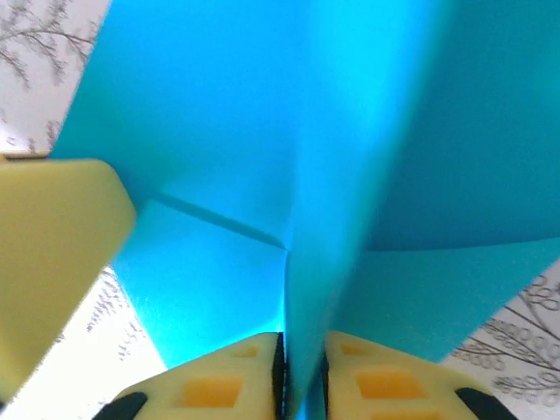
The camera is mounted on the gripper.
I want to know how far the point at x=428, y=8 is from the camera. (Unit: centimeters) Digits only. 7.7
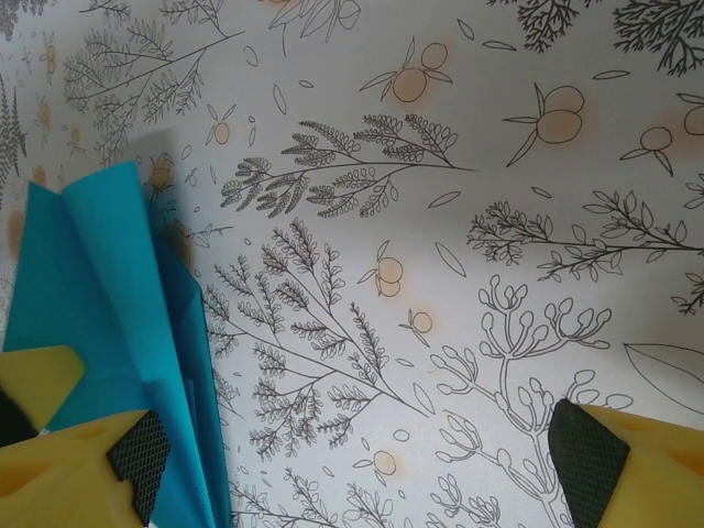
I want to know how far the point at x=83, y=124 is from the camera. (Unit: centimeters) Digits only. 25.0
